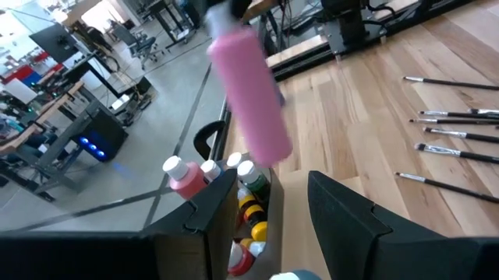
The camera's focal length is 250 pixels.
How wide do my fingers need to spread to hold the white cap located at column 175, row 167 (cm)? Roughly is fine. Just the number.
3

Compute the norm of the vector from the white cap located at column 175, row 167 to the pink bottle located at column 235, row 50. Report lengths in cm. Roughly is fine. Just the number.
20

What is the depth value of the pink bottle located at column 235, row 50 (cm)? Roughly is fine. Just the number.
21

